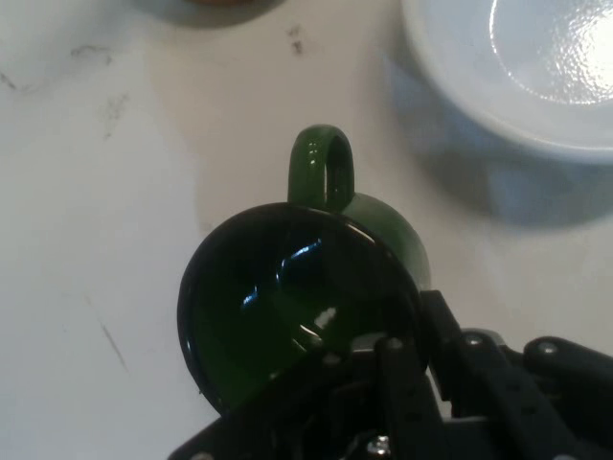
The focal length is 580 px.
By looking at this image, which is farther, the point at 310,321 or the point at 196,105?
the point at 196,105

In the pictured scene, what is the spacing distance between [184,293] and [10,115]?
0.228 m

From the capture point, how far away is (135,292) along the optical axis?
1.077ft

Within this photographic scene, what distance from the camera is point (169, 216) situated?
0.323 m

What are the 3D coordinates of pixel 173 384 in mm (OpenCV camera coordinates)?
(-73, 86, 320)

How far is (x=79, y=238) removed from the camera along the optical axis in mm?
340

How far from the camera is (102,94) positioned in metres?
0.336

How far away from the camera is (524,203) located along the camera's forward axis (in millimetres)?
267

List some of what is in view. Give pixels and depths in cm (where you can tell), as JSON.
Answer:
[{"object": "white bowl", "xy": [480, 85]}, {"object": "green mug", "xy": [297, 311], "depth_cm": 23.0}]

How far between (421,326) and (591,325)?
13.1cm

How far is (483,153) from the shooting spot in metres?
0.273

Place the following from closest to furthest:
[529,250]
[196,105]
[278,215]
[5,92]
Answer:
1. [278,215]
2. [529,250]
3. [196,105]
4. [5,92]

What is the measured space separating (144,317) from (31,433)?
105 millimetres

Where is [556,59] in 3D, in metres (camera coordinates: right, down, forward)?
(0.112, -0.076, 0.263)

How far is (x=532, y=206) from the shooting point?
26.6cm

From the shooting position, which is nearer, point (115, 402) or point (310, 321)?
point (310, 321)

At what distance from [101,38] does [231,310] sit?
0.675 feet

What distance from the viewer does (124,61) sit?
332 mm
